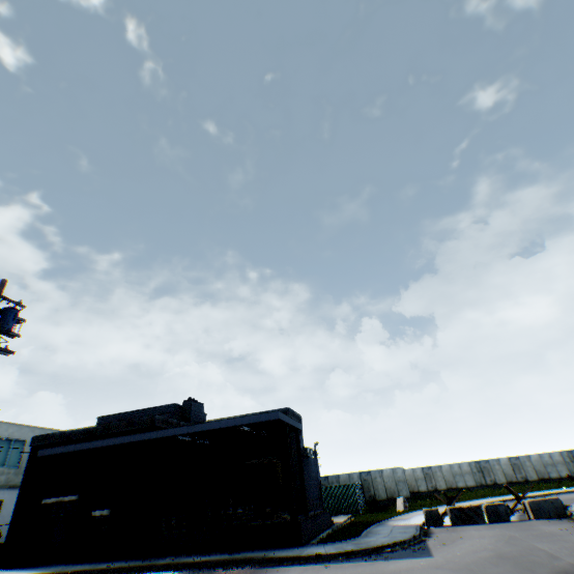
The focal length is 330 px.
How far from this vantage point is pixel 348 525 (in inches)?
881

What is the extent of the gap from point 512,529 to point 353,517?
17.0 m

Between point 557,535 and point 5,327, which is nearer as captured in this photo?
point 5,327

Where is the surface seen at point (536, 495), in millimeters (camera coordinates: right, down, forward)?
(22173, 18607, 30880)

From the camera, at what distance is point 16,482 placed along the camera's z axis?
3042cm

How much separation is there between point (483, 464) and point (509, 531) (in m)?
36.2

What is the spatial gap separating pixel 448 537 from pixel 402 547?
9.36ft

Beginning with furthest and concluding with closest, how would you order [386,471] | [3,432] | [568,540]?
[386,471]
[3,432]
[568,540]

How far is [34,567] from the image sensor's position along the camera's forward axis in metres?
19.1

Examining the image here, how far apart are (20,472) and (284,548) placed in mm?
29118

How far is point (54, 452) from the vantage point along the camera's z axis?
68.4 ft

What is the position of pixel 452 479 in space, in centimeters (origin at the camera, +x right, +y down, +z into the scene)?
(2206, 2575, 4605)

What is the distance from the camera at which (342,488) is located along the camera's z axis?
108ft

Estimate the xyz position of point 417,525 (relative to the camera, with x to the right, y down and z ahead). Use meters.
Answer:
(7.18, 13.25, 19.12)

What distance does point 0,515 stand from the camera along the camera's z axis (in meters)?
28.9

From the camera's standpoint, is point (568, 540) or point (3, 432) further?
point (3, 432)

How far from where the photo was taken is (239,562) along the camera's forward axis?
48.2 ft

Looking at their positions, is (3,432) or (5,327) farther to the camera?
(3,432)

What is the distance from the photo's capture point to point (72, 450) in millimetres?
20567

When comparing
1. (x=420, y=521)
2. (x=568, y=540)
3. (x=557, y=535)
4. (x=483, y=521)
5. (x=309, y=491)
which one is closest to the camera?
(x=568, y=540)

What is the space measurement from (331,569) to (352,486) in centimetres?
2274

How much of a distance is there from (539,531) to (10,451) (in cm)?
3994

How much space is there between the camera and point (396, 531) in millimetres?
18030
